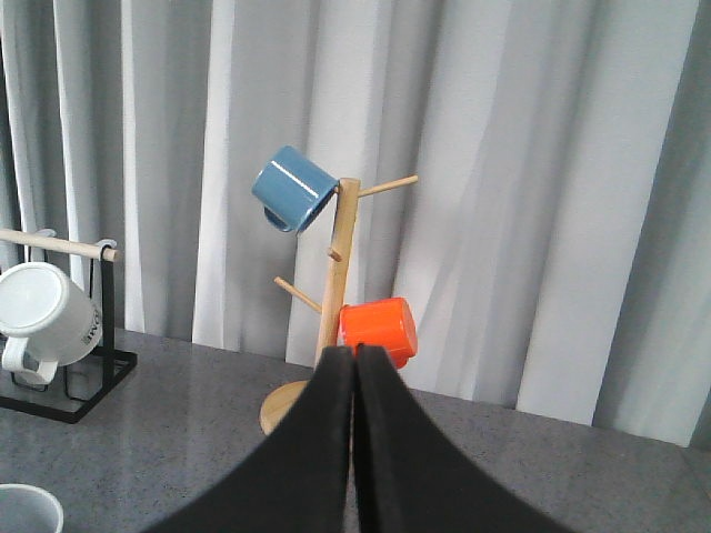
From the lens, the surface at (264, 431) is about 61.4 centimetres away.
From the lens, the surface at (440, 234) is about 65.7 centimetres away.
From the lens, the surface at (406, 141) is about 66.6 centimetres away.
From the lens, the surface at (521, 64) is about 58.4 centimetres away.
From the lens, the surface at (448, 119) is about 61.7 centimetres away.
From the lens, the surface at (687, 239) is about 61.4 centimetres away.
